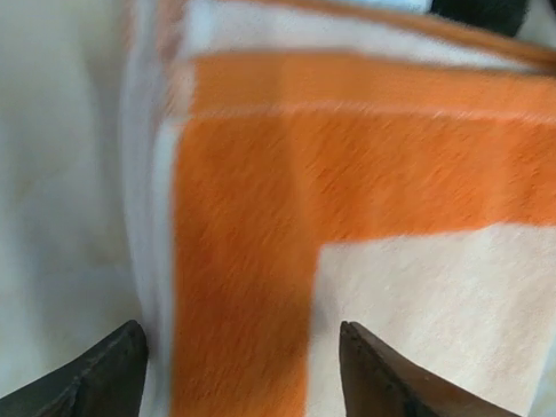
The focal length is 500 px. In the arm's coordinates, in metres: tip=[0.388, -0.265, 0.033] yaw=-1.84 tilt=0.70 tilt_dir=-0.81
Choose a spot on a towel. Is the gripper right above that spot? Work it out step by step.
Towel: at (373, 151)
Going straight down, the gripper lands at: (241, 335)
Offset right in the picture ~ 0.040 m
Offset up in the picture ~ 0.054 m
Picture right, in the arm's axes = (cos(yaw), sin(yaw)) = (cos(-1.84), sin(-1.84)) = (-0.266, -0.964)
Picture up, in the arm's axes = (-sin(yaw), cos(yaw)) = (0.964, -0.266)
Move = offset right * picture right + offset up * picture up = 0.040 * (-0.266, -0.964) + 0.054 * (0.964, -0.266) = (0.041, -0.053) m
New position = tip + move = (0.388, -0.265) + (0.041, -0.053) = (0.429, -0.318) m
Length of the move = sqrt(0.041**2 + (-0.053)**2) = 0.067 m
Lined up (within 0.02 m)? 0.067 >= 0.02, so no
